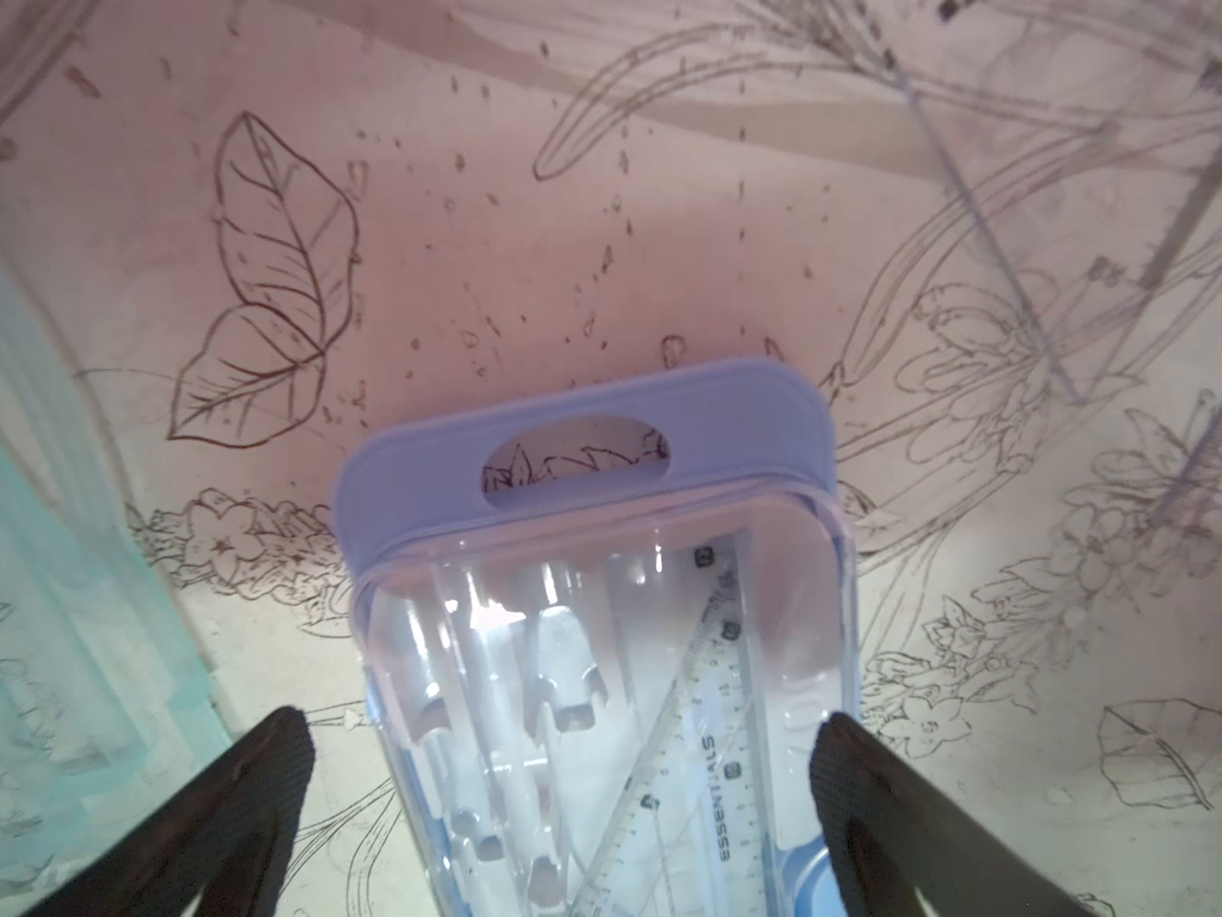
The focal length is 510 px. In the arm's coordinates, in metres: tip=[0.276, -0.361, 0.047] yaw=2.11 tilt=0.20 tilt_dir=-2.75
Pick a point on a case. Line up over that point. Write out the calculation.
Case: at (544, 759)
Where the gripper would land: (562, 688)
Offset right in the image ≈ -0.004 m
Offset up in the image ≈ -0.016 m
Image right, in the arm's axes = (cos(yaw), sin(yaw)) = (cos(2.11), sin(2.11)) = (-0.513, 0.858)
Image up, in the arm's axes = (-sin(yaw), cos(yaw)) = (-0.858, -0.513)
Move = offset right * image right + offset up * image up = -0.004 * (-0.513, 0.858) + (-0.016) * (-0.858, -0.513) = (0.016, 0.005) m
Goal = tip + move = (0.276, -0.361) + (0.016, 0.005) = (0.292, -0.356) m
Distance to move = sqrt(0.016^2 + 0.005^2) = 0.017 m
Lined up before the move (within 0.02 m)? 0.017 < 0.02, so yes
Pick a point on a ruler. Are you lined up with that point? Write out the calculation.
Ruler: at (681, 857)
Where the gripper would land: (562, 688)
Offset right in the image ≈ 0.029 m
Offset up in the image ≈ -0.047 m
Image right, in the arm's axes = (cos(yaw), sin(yaw)) = (cos(2.11), sin(2.11)) = (-0.513, 0.858)
Image up, in the arm's axes = (-sin(yaw), cos(yaw)) = (-0.858, -0.513)
Move = offset right * image right + offset up * image up = 0.029 * (-0.513, 0.858) + (-0.047) * (-0.858, -0.513) = (0.025, 0.049) m
Goal = tip + move = (0.276, -0.361) + (0.025, 0.049) = (0.301, -0.312) m
Distance to move = sqrt(0.025^2 + 0.049^2) = 0.055 m
Lined up (within 0.02 m)? 0.055 >= 0.02, so no
